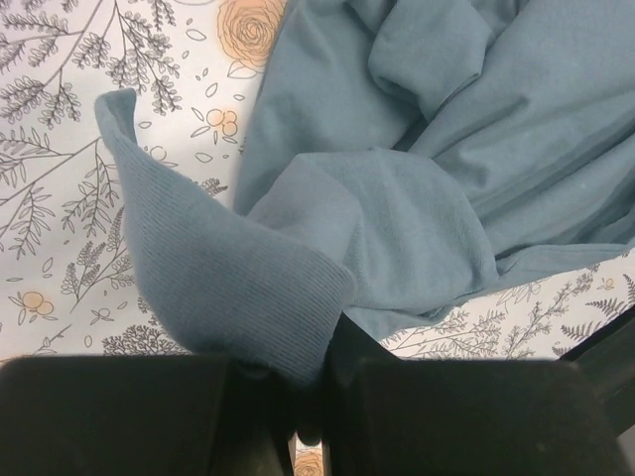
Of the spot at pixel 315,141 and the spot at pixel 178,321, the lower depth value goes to the spot at pixel 178,321.
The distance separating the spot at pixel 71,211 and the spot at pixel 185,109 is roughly 3.2in.
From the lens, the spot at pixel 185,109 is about 8.2in away.
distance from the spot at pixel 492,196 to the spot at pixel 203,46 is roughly 7.7in
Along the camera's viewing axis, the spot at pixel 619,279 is 13.0in out.
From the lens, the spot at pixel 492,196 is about 9.9in away.
